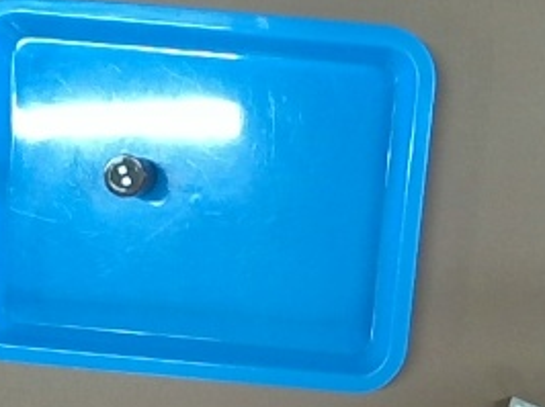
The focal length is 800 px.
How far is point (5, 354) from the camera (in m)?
0.588
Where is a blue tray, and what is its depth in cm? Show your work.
Pixel: (275, 131)
Opposite edges: (175, 372), (205, 13)
Span in pixels = √((205 − 175)² + (372 − 13)²) = 360 px
Real span ≈ 25.8 cm
Distance = focal length × real span ÷ span in pixels = 800 × 25.8 ÷ 360 = 57.3 cm
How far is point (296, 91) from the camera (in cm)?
58.4
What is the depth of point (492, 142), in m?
0.588
